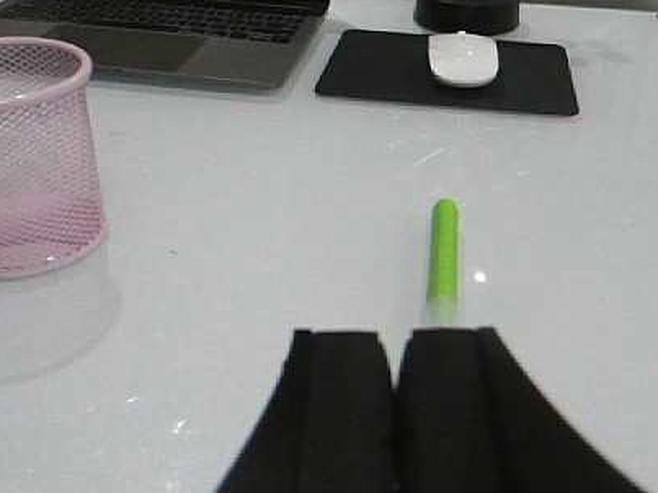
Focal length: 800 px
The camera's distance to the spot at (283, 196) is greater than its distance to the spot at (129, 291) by three inches.
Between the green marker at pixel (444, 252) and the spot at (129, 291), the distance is six inches.
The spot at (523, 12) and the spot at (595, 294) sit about nineteen inches from each other.
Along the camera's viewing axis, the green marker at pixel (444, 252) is seventeen inches out.
